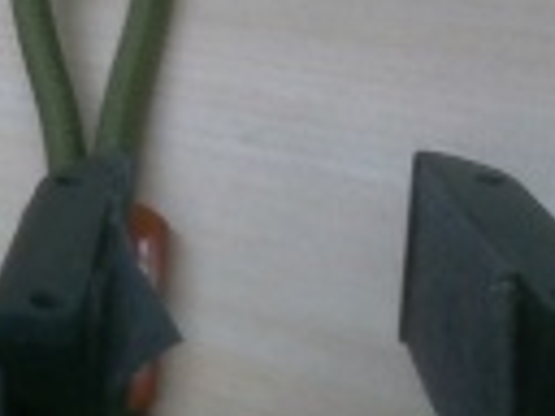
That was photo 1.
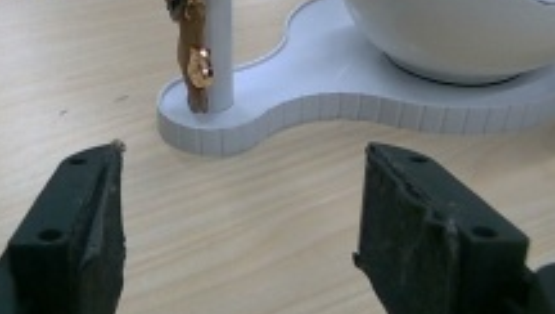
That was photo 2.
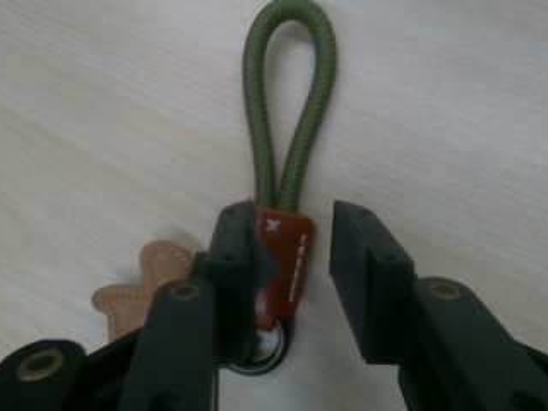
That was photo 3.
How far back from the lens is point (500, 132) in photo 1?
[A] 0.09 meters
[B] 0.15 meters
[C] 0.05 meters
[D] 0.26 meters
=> [B] 0.15 meters
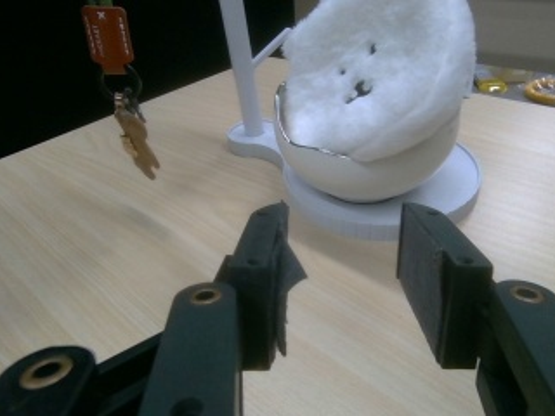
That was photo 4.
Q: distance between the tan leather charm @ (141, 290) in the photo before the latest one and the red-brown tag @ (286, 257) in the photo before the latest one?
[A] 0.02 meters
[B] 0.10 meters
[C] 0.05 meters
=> [C] 0.05 meters
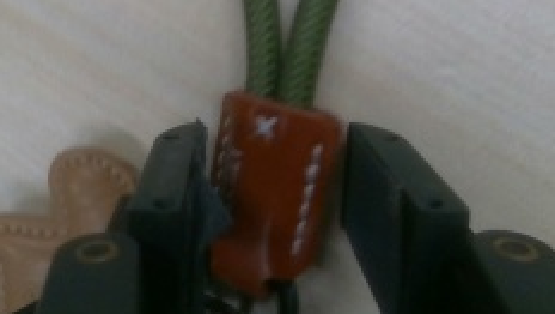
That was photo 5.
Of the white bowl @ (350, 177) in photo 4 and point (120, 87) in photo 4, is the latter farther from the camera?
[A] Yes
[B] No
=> [A] Yes
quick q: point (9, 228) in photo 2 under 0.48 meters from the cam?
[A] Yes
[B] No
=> [A] Yes
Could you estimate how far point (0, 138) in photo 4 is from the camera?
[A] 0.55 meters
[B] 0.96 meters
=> [A] 0.55 meters
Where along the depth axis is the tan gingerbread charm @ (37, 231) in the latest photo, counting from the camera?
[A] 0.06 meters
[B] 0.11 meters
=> [B] 0.11 meters
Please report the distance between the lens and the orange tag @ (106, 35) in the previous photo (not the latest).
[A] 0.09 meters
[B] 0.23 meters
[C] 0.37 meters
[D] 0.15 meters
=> [B] 0.23 meters
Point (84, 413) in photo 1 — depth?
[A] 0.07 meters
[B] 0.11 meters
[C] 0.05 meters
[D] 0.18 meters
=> [A] 0.07 meters
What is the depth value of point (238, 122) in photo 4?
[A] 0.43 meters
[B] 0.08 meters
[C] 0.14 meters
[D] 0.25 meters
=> [A] 0.43 meters
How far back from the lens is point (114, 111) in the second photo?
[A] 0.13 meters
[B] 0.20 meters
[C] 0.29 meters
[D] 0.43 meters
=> [C] 0.29 meters
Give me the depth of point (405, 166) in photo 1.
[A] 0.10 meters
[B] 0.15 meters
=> [B] 0.15 meters
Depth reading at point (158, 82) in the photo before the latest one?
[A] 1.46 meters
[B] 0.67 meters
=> [B] 0.67 meters
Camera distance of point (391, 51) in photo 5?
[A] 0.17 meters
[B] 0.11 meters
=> [B] 0.11 meters
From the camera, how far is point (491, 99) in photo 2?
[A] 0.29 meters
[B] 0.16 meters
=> [A] 0.29 meters
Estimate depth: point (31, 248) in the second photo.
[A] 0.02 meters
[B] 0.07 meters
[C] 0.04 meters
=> [B] 0.07 meters
